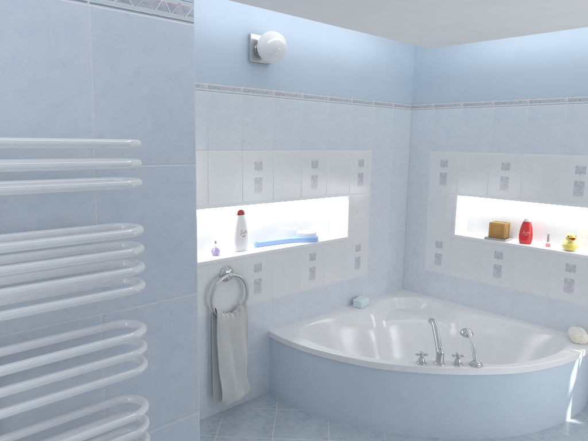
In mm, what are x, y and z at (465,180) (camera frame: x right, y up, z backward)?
(1338, 312, -3976)

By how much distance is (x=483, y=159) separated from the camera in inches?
152

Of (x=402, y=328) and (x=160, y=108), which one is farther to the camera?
(x=402, y=328)

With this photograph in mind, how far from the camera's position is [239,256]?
3213 mm

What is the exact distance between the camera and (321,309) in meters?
3.82

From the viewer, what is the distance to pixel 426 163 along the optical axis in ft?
13.8

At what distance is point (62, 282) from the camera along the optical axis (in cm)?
95

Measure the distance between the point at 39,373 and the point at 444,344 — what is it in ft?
11.0

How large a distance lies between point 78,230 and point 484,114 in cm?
344

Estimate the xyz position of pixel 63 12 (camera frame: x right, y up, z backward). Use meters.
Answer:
(-0.46, 0.42, -1.02)

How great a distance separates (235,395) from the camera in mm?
3202

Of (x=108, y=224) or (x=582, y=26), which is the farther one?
(x=582, y=26)

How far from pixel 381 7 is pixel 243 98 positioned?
977 mm

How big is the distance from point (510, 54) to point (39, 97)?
3460 mm

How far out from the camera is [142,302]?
1.22 m

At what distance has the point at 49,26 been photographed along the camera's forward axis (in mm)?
1006

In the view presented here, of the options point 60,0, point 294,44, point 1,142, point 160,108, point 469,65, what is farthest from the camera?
point 469,65

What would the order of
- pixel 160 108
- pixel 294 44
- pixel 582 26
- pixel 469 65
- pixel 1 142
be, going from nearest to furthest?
1. pixel 1 142
2. pixel 160 108
3. pixel 582 26
4. pixel 294 44
5. pixel 469 65

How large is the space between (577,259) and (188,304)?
10.00 ft

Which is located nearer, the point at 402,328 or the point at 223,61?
the point at 223,61

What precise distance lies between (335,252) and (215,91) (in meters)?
1.54

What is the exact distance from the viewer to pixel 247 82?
3101 mm

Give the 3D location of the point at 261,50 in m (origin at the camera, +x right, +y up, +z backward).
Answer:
(-0.19, 0.99, -2.98)
